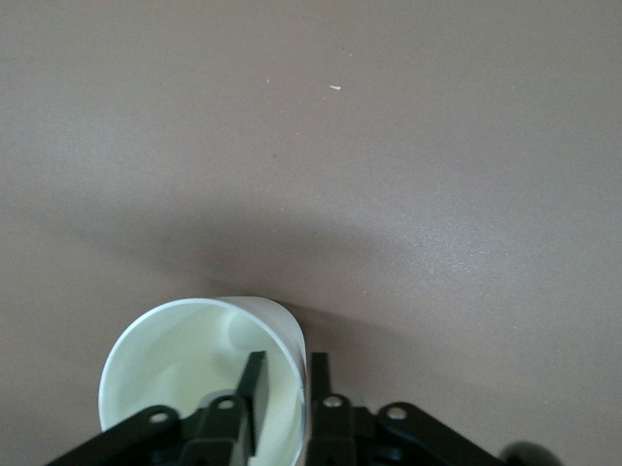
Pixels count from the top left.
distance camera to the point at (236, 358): 20.6 cm
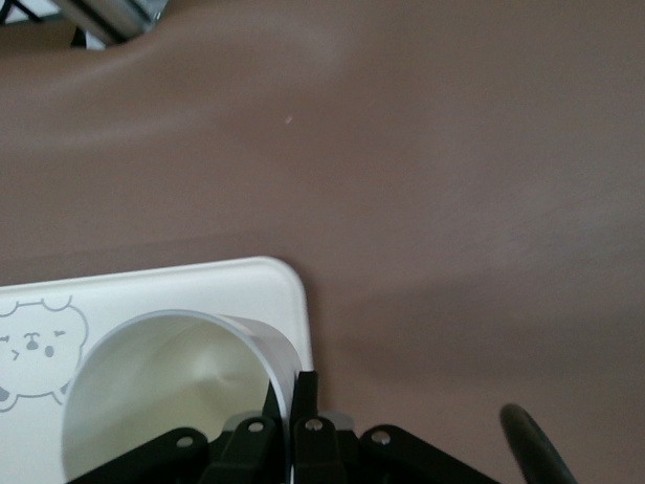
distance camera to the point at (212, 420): 19.7 cm
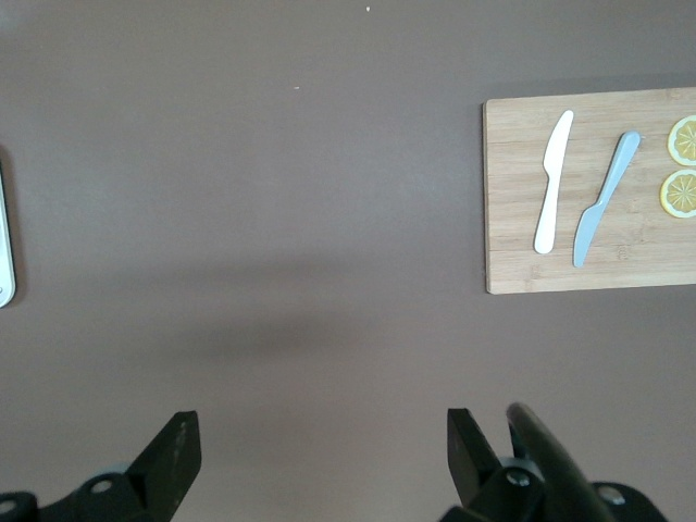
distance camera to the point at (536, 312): 53.9 cm
